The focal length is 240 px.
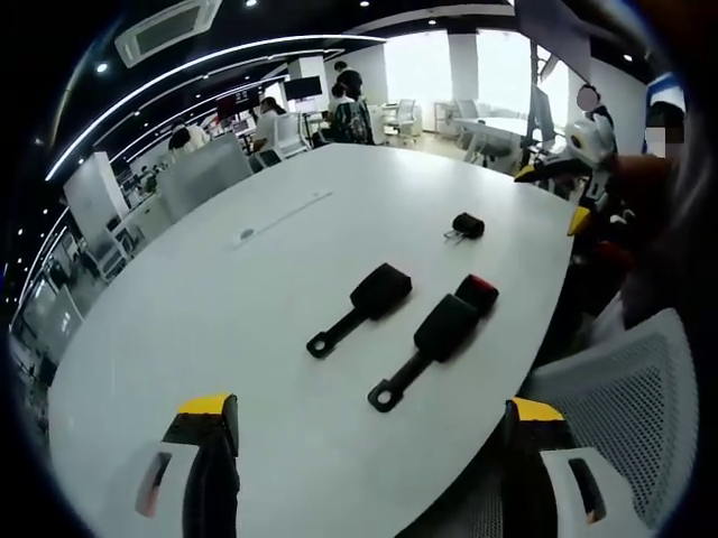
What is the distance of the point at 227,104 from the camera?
8.652 feet

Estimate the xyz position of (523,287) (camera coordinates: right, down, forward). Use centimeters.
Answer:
(23.6, 0.5, 30.5)

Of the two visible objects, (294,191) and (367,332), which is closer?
(367,332)

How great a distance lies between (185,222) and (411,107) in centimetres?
381.2

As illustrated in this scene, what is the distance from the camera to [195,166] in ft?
2.59

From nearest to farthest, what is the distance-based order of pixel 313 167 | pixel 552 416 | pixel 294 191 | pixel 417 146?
pixel 552 416 → pixel 294 191 → pixel 313 167 → pixel 417 146

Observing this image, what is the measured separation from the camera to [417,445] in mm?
194

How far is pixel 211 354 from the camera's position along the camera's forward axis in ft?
0.95

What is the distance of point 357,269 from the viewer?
1.219ft

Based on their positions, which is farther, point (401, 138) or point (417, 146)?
point (401, 138)

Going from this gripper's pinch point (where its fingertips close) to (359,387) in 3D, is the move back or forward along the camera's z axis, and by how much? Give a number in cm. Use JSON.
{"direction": "forward", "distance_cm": 13.1}

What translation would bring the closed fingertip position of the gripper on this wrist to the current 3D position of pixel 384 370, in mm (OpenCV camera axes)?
(15, 39, 141)

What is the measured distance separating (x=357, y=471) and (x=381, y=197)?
0.52 meters

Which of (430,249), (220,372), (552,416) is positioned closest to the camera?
(552,416)

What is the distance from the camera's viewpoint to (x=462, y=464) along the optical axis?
0.557 feet

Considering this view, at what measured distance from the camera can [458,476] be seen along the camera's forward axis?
0.534ft

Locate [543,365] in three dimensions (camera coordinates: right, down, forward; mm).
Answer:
(224, 104, 229)

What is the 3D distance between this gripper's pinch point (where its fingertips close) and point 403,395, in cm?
13.7

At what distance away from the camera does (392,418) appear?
0.22m

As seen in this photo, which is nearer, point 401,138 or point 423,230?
point 423,230

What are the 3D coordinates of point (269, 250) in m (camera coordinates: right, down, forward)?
(-0.194, -0.067, 0.440)

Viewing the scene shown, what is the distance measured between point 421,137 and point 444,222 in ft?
12.79

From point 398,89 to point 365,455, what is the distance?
484.0cm

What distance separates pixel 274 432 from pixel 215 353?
0.16 m

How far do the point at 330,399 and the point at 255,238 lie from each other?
1.302 feet

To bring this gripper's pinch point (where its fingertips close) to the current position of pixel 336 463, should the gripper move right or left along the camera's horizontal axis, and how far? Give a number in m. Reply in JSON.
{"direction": "left", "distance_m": 0.036}

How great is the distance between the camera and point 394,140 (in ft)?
10.81
